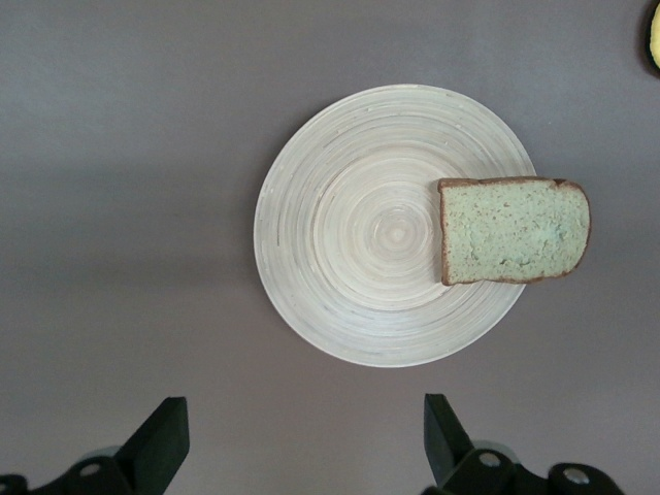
[request] please estimate depth for pixel (485,57)
[reply] 40.2 centimeters
[request] Please report the distance between the lens and pixel (441,246).
[reply] 43.2 centimeters
[request] Checking: how far is pixel (568,360) from my camera right now?
[reply] 51.4 centimeters
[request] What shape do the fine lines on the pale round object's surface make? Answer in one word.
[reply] Circles
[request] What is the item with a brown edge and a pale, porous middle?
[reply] A slice of bread
[request] Distance of the plate at (351,237) from camera < 100 centimeters? Yes or no?
[reply] yes
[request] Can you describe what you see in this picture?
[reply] A slice of bread rests partly over the right edge of a round, pale plate on a plain grey surface, with my two dark gripper fingers at the bottom and a bit of something yellow and dark at the top right edge.
